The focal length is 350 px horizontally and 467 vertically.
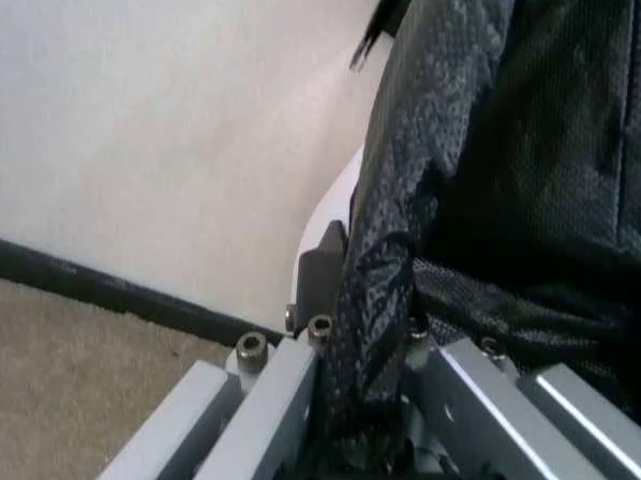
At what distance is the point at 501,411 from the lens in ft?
0.225

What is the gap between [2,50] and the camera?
0.313 m

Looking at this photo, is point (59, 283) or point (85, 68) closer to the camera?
point (85, 68)

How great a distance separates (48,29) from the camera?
30.2 cm

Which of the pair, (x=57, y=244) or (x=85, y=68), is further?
(x=57, y=244)

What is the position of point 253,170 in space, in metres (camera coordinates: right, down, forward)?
(-0.074, -0.057, 0.385)

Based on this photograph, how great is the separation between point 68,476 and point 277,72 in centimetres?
40.0

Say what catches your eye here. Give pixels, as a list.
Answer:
- small round white trash bin (333, 203)

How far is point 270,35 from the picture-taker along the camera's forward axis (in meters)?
0.306

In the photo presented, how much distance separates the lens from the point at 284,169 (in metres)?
0.385

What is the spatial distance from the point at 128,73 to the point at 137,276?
0.748 feet

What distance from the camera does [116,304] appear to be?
49.2 centimetres

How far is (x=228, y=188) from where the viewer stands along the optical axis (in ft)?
1.297

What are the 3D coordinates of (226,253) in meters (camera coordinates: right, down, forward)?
(-0.122, 0.013, 0.450)

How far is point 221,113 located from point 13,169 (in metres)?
0.251

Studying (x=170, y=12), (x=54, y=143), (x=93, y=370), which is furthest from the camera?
(x=93, y=370)

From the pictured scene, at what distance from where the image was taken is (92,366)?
44.6 centimetres

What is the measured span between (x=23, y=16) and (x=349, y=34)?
0.938 ft
